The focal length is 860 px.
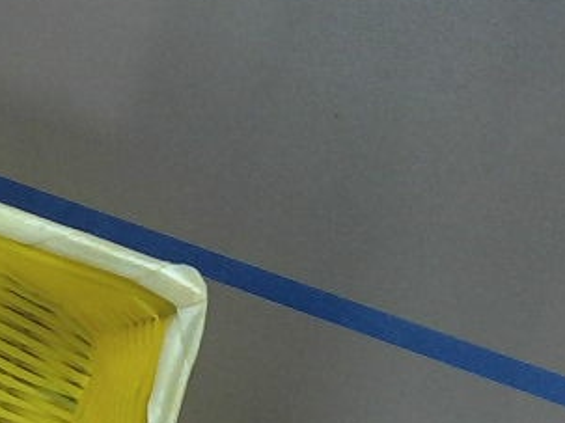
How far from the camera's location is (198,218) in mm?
321

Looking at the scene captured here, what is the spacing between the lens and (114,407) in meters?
0.268

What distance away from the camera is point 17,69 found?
32.3 centimetres

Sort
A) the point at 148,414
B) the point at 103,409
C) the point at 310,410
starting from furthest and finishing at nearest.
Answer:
the point at 310,410, the point at 103,409, the point at 148,414

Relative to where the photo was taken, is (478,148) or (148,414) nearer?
(148,414)

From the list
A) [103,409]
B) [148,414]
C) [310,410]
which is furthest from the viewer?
[310,410]

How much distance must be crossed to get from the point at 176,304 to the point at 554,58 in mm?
171

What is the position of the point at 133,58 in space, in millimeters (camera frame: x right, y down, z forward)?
(-57, -58, 324)

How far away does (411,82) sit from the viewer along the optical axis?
1.061ft

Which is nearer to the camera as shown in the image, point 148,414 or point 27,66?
point 148,414

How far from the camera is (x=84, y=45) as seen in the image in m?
0.324

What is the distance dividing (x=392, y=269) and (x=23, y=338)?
0.137 metres

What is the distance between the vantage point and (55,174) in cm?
32.1

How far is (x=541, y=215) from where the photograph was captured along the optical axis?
0.321 metres

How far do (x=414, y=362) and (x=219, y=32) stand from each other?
0.142 meters

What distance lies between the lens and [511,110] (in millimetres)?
323

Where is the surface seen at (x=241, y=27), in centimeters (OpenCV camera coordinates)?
(-1.6, -6.9, 32.4)

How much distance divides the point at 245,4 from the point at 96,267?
12.9 centimetres

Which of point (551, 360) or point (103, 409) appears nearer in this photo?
point (103, 409)

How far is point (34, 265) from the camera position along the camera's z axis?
261 mm

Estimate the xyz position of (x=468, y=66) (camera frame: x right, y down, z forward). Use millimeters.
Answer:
(67, -53, 324)

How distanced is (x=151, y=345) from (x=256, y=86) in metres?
0.115

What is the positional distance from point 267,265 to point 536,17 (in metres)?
0.132
